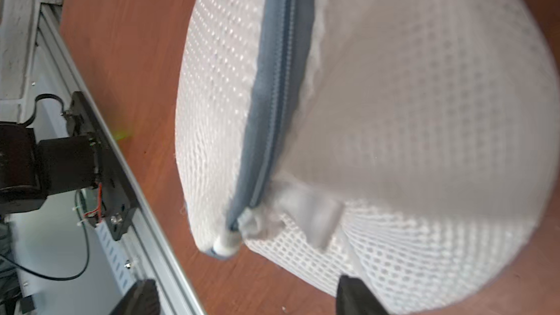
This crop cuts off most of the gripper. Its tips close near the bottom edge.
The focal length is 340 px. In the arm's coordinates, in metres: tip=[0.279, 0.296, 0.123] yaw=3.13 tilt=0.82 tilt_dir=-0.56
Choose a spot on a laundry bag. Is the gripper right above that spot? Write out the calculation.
Laundry bag: at (403, 54)
Spot straight below the gripper: (396, 200)
Offset right in the image ≈ 0.028 m
Offset up in the image ≈ 0.065 m
Image right, in the arm's axes = (cos(yaw), sin(yaw)) = (cos(3.13), sin(3.13)) = (-1.000, 0.012)
Image up, in the arm's axes = (-sin(yaw), cos(yaw)) = (-0.012, -1.000)
Move = offset right * image right + offset up * image up = 0.028 * (-1.000, 0.012) + 0.065 * (-0.012, -1.000) = (-0.029, -0.065) m
Goal = tip + move = (0.279, 0.296) + (-0.029, -0.065) = (0.250, 0.231) m
Length of the move = sqrt((-0.029)^2 + (-0.065)^2) = 0.071 m
Lined up (within 0.02 m)? 0.071 >= 0.02, so no
